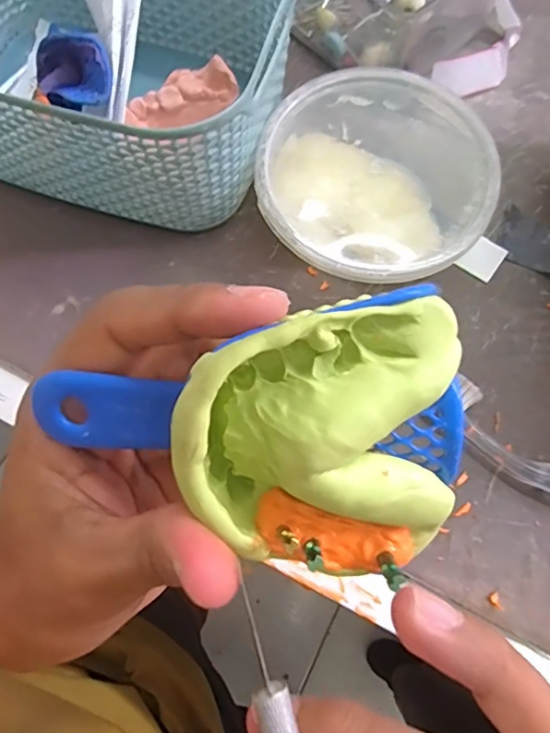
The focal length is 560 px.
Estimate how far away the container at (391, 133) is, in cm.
26.0
